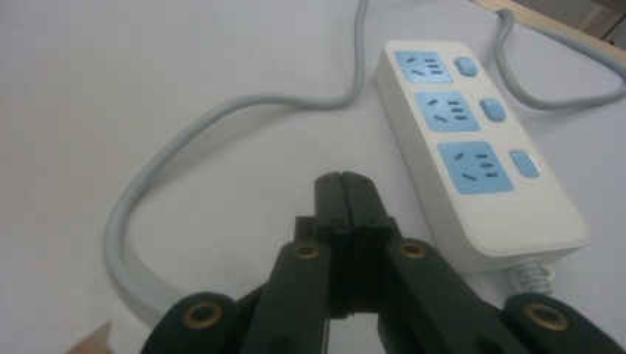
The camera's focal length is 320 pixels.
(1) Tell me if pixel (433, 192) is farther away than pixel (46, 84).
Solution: no
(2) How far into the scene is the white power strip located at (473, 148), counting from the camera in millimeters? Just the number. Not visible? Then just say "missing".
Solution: 180
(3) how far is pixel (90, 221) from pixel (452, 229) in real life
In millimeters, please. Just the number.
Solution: 182
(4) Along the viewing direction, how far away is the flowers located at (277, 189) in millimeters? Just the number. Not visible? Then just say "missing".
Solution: missing
